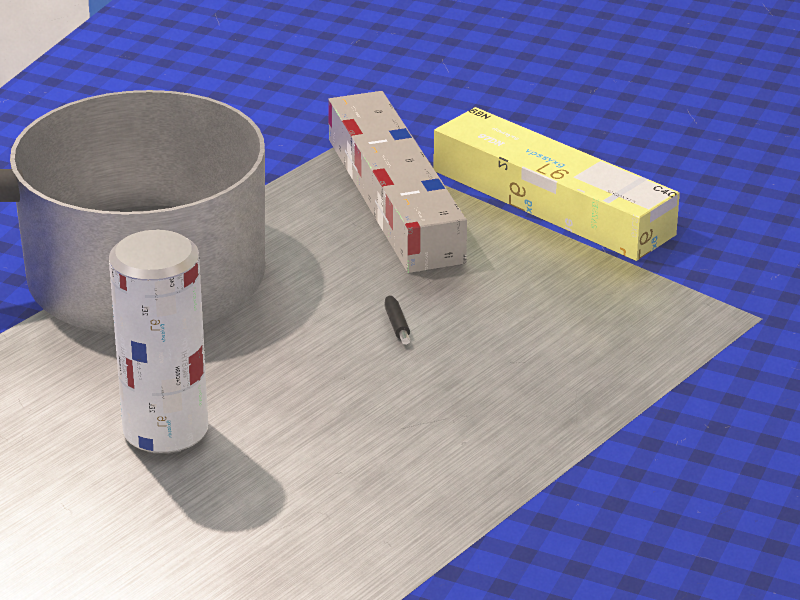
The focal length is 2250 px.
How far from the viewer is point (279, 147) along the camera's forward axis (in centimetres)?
170.7

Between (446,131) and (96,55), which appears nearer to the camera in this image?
(446,131)

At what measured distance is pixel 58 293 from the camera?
1494mm

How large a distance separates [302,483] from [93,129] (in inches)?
14.06

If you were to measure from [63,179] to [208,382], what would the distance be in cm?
22.4

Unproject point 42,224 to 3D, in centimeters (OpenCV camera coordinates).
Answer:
(-23.4, -4.9, 147.0)

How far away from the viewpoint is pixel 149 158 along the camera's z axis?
160.5 centimetres

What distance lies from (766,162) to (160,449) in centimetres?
56.0

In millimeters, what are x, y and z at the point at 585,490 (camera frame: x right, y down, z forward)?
(112, 115, 1354)

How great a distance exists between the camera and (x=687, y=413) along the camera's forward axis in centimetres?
142.0

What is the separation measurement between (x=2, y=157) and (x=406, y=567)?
1.856 ft

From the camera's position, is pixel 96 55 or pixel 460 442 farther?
pixel 96 55

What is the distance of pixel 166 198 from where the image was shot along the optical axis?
1.621m

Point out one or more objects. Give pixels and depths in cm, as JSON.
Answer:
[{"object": "can", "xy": [159, 340], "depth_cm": 133.2}, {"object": "box", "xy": [557, 183], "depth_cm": 159.2}]

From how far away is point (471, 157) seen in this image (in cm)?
164.2

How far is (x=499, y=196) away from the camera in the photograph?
163.8 centimetres

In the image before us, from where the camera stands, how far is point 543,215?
1.615 m
